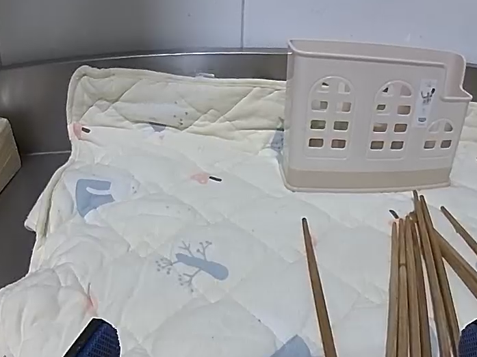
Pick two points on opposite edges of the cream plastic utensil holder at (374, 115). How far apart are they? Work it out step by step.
Actual size ≈ 15.6 cm
Edges: (373, 191), (381, 45)
Apparent size = √((381 - 373)² + (191 - 45)²) = 146 px
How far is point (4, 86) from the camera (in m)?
0.436
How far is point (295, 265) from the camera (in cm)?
33.6
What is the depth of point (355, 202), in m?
0.419
